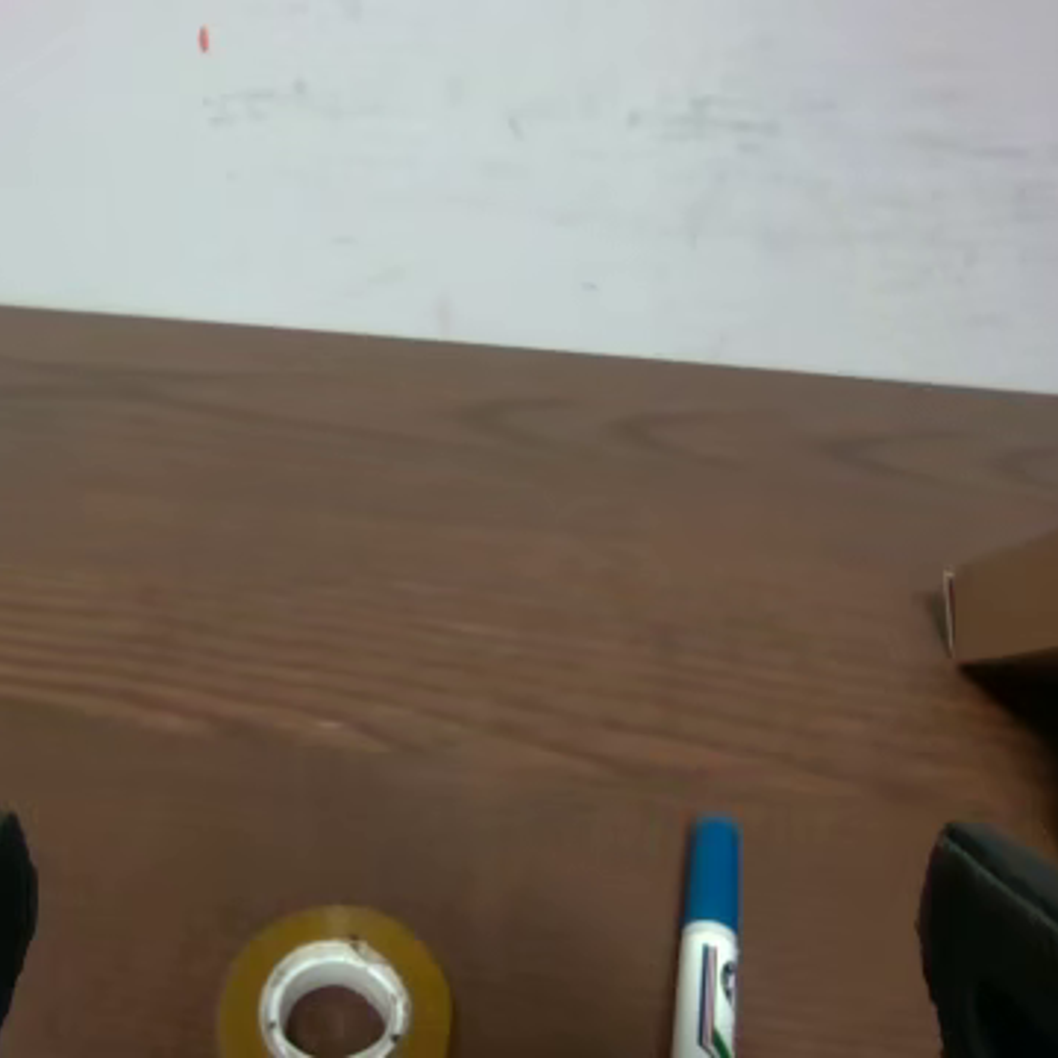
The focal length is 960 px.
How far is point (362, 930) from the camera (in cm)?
24.3
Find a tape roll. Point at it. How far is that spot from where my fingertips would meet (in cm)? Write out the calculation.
Where the fingertips would meet: at (460, 868), depth ~ 9.5 cm
Tape roll: at (354, 950), depth ~ 23.9 cm
Ahead = object depth - fingertip depth = 23.9 - 9.5 = 14.4 cm
Right of the fingertips ~ -2.8 cm
Down from the fingertips ~ 7.2 cm
Straight-line distance = sqrt(ahead**2 + right**2 + down**2) = sqrt(14.4**2 + (-2.8)**2 + 7.2**2) = 16.3 cm
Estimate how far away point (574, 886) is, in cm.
27.9
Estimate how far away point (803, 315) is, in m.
0.566
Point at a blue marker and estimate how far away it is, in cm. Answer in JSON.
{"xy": [712, 883], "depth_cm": 26.6}
